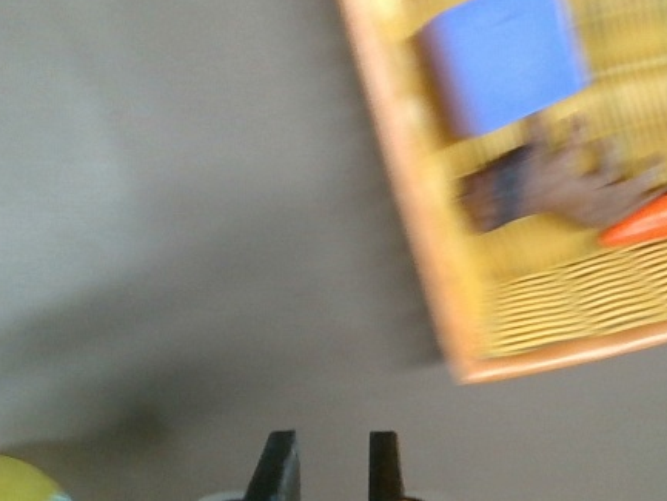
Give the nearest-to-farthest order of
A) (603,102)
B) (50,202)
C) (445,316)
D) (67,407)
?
(445,316) < (603,102) < (50,202) < (67,407)

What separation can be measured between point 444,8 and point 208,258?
204mm

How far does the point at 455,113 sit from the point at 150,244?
7.96 inches

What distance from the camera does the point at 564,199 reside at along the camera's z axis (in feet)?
1.086

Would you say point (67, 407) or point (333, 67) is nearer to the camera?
point (333, 67)

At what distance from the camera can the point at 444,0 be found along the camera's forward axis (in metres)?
0.332

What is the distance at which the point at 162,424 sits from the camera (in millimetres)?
400

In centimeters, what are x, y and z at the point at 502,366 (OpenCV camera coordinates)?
(9.1, 6.2, 31.5)

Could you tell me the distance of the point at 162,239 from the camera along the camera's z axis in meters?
0.376

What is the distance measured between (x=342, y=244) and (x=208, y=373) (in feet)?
0.401

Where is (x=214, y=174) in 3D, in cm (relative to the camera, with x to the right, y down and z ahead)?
(-7.1, -4.6, 36.6)

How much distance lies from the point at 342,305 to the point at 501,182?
0.124 meters

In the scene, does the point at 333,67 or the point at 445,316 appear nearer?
the point at 445,316

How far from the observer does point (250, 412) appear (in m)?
0.396

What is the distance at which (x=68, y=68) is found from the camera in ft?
1.175

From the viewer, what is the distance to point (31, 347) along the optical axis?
39.4 cm

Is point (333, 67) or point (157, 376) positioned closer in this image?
point (333, 67)

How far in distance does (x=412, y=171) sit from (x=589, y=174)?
12.9cm

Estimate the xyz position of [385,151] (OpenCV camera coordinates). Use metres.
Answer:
(0.032, -0.059, 0.357)

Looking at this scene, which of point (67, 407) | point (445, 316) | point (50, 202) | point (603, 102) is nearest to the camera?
point (445, 316)

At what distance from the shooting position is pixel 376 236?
36.8cm

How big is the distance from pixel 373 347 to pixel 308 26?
199mm

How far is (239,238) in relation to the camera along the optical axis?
0.373m
